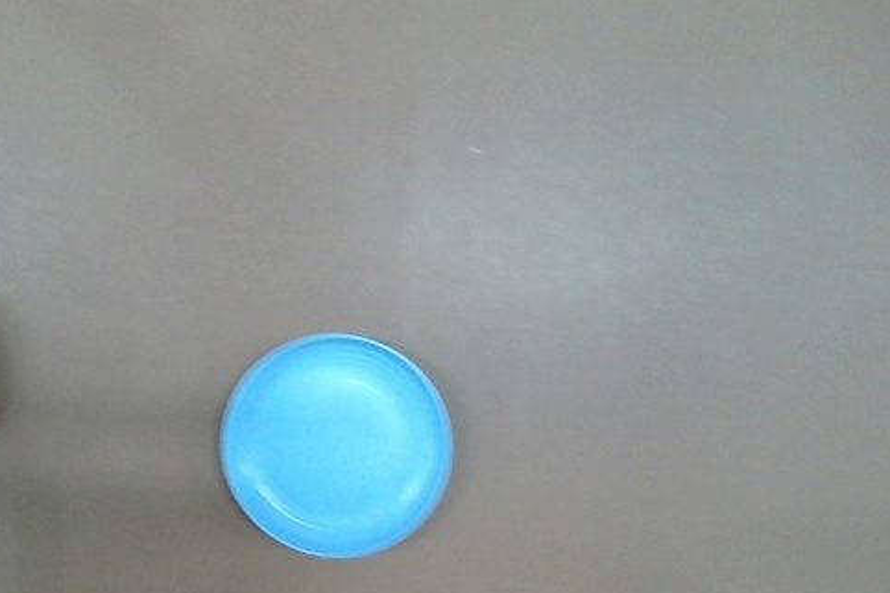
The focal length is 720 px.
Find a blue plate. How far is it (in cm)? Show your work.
Location: (335, 422)
Endpoints: (222, 446), (451, 446)
Size in the image = 451 - 222 = 229 px
Actual size ≈ 20.0 cm
Distance = focal length * actual size / size in the image = 720 * 20.0 / 229 = 62.9 cm
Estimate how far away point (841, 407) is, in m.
0.63
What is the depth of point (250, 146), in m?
0.61
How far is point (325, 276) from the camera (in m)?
0.63
